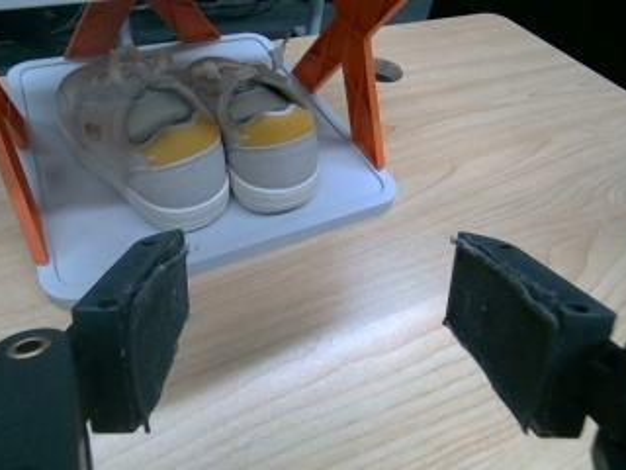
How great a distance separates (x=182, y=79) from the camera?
0.261m

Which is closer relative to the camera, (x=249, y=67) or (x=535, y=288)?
(x=535, y=288)

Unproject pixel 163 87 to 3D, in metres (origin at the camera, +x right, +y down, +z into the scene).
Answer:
(-0.091, -0.089, 0.250)

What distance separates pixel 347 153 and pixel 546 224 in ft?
0.517

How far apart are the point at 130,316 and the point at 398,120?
0.363 metres

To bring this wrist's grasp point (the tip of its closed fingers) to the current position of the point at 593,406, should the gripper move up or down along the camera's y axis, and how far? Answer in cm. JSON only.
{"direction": "down", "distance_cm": 1.9}

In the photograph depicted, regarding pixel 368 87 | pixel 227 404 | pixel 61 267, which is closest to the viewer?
pixel 227 404

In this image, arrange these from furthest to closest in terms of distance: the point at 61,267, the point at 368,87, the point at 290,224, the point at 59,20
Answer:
the point at 59,20, the point at 368,87, the point at 290,224, the point at 61,267

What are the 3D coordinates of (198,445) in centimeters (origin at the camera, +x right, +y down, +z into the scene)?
(-5.4, 10.0, 19.6)

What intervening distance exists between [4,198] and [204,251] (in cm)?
14.6

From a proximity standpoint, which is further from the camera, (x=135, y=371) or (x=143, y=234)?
(x=143, y=234)

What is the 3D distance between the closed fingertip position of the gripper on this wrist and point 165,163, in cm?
14.5

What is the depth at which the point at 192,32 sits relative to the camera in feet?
1.319

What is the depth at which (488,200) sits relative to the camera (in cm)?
33.9

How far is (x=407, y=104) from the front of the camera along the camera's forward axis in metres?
0.411

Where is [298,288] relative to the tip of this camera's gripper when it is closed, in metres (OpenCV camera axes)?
(-0.010, 0.025, 0.147)

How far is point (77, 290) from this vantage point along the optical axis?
224 millimetres

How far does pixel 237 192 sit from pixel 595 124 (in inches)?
14.59

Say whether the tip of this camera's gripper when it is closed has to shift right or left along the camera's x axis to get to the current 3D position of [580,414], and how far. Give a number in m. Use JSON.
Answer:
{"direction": "right", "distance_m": 0.043}

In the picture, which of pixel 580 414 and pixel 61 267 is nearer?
pixel 580 414

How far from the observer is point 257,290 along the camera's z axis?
0.255 metres

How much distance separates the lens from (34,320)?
8.67 inches

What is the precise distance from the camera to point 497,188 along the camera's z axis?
0.350 metres

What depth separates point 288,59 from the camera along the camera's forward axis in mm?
437

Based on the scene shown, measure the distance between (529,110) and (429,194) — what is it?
7.26 inches

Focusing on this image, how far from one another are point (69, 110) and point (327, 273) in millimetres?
202

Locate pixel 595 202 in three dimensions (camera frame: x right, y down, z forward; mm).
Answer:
(224, -26, 356)
